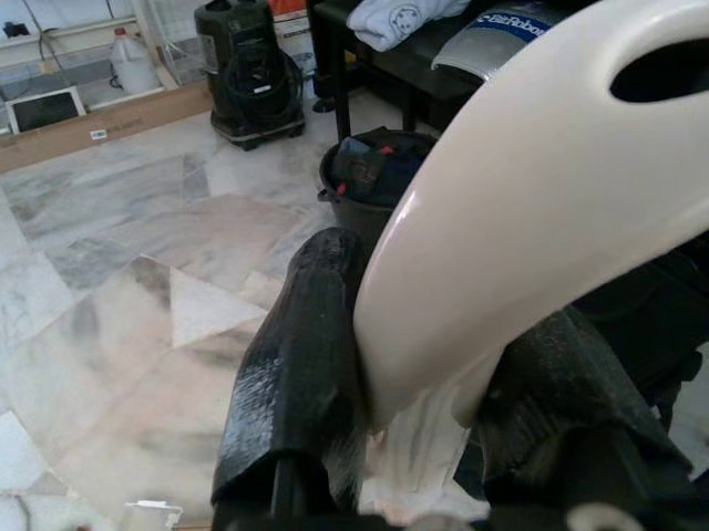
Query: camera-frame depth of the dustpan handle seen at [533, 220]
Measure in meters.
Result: 0.072 meters.
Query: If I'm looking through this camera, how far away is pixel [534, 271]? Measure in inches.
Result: 3.0 inches.
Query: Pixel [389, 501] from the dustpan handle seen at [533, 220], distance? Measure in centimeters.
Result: 5.9 centimeters.
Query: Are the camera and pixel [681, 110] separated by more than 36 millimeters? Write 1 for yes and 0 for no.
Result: 1
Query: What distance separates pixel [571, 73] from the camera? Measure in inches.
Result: 2.7 inches.
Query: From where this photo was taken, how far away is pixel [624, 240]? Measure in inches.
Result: 2.7 inches.
